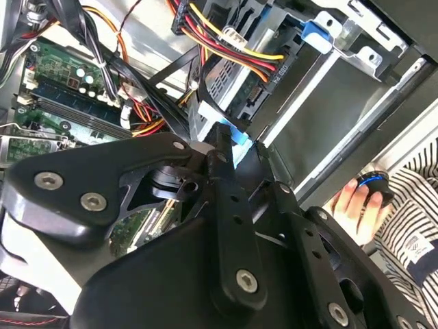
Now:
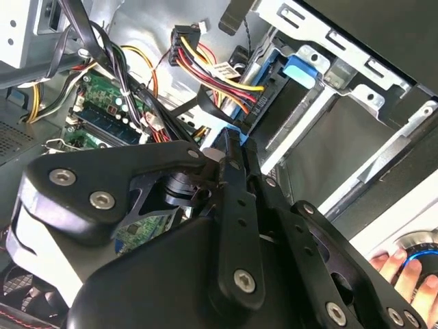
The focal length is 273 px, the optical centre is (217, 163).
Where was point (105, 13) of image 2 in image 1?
out of view
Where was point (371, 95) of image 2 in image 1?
[372, 55]
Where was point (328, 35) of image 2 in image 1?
[350, 3]
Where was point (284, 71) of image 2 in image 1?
[303, 38]
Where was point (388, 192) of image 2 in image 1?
[382, 138]
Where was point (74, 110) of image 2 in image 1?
[28, 87]
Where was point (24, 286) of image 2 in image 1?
[6, 287]
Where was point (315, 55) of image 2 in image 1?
[330, 21]
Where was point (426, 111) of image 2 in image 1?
[416, 67]
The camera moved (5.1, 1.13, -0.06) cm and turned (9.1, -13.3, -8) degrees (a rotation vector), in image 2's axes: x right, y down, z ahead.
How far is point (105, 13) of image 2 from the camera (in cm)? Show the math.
Match in image 1: out of view, so can't triangulate
Depth by eye ~ 22.4 cm
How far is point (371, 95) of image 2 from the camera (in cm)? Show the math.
Match in image 1: (372, 55)
Lens distortion: small
Corrected for the turn = (372, 55) rotated by (-9.1, 13.3, 8) degrees = (473, 117)
Disparity in x = 473 - 371 = 102 px
Pixels from centre = 473 - 217 = 256 px
Depth = (focal length * move right - pixels from centre * move ahead) / disparity = (273 * 5.1 - 256 * (-0.06)) / 102 = (1392.3 - (-15.36)) / 102 = 1407.66 / 102 = 13.8 cm
